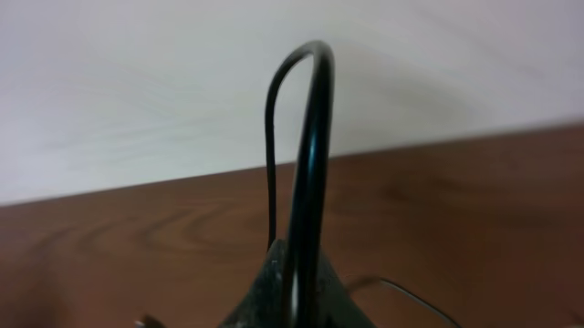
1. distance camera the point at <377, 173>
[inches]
about 19.2 in
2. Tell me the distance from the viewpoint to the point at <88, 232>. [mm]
about 537 mm
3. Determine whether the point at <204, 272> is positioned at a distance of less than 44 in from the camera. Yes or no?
yes
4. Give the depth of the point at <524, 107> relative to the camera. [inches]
about 17.3 in
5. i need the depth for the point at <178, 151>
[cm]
about 47.1 cm
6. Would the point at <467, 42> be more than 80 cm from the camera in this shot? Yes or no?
no
